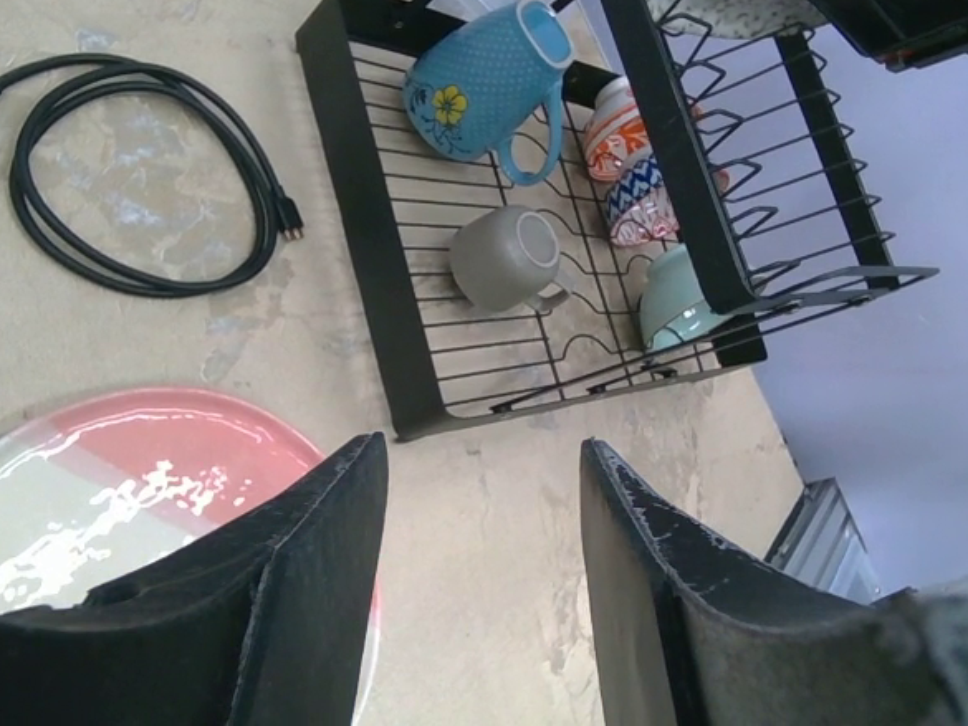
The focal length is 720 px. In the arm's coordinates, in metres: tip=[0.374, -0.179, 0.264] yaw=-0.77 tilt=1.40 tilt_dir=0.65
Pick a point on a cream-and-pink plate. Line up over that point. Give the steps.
Cream-and-pink plate: at (119, 477)
Spot straight below the gripper: (117, 587)
Gap right in the image ~ -0.012 m
Gap up in the image ~ 0.047 m
Image right, in the arm's axes = (cos(yaw), sin(yaw)) = (cos(-0.77), sin(-0.77)) = (0.718, -0.696)
Image up, in the arm's axes = (-sin(yaw), cos(yaw)) = (0.696, 0.718)
Move = gap right * image right + gap up * image up = -0.012 * (0.718, -0.696) + 0.047 * (0.696, 0.718) = (0.024, 0.042) m
New position = tip + move = (0.374, -0.179) + (0.024, 0.042) = (0.398, -0.137) m
Distance to move = sqrt(0.024**2 + 0.042**2) = 0.048 m
Lined up before moving (within 0.02 m)? 0.048 >= 0.02, so no
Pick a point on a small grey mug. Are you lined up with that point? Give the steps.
Small grey mug: at (505, 250)
Spot straight below the gripper: (117, 587)
Gap right in the image ~ 0.160 m
Gap up in the image ~ 0.218 m
Image right, in the arm's axes = (cos(yaw), sin(yaw)) = (cos(-0.77), sin(-0.77)) = (0.718, -0.696)
Image up, in the arm's axes = (-sin(yaw), cos(yaw)) = (0.696, 0.718)
Move = gap right * image right + gap up * image up = 0.160 * (0.718, -0.696) + 0.218 * (0.696, 0.718) = (0.267, 0.045) m
New position = tip + move = (0.374, -0.179) + (0.267, 0.045) = (0.641, -0.134) m
Distance to move = sqrt(0.267**2 + 0.045**2) = 0.271 m
Lined up (within 0.02 m)? 0.271 >= 0.02, so no
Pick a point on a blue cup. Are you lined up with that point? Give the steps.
Blue cup: at (485, 76)
Spot straight below the gripper: (117, 587)
Gap right in the image ~ 0.115 m
Gap up in the image ~ 0.320 m
Image right, in the arm's axes = (cos(yaw), sin(yaw)) = (cos(-0.77), sin(-0.77)) = (0.718, -0.696)
Image up, in the arm's axes = (-sin(yaw), cos(yaw)) = (0.696, 0.718)
Move = gap right * image right + gap up * image up = 0.115 * (0.718, -0.696) + 0.320 * (0.696, 0.718) = (0.305, 0.150) m
New position = tip + move = (0.374, -0.179) + (0.305, 0.150) = (0.679, -0.029) m
Distance to move = sqrt(0.305**2 + 0.150**2) = 0.340 m
Lined up (within 0.02 m)? 0.340 >= 0.02, so no
